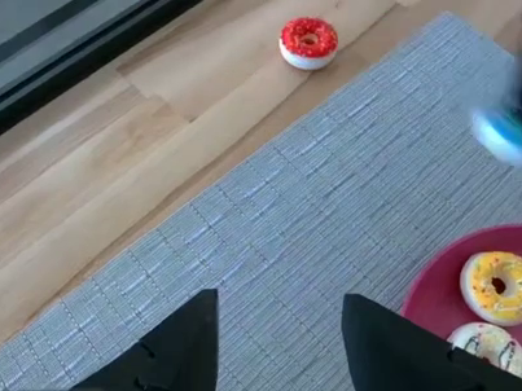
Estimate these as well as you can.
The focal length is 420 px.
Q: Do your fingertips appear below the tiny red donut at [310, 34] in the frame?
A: yes
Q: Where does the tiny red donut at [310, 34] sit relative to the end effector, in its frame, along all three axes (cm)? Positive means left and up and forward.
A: (-4.1, 9.6, 29.5)
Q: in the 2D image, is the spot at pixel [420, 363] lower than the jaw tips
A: yes
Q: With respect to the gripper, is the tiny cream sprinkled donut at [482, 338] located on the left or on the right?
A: right
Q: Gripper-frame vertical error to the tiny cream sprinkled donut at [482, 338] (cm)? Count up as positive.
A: -8.9
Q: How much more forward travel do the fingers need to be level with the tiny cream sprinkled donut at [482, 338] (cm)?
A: 12.1
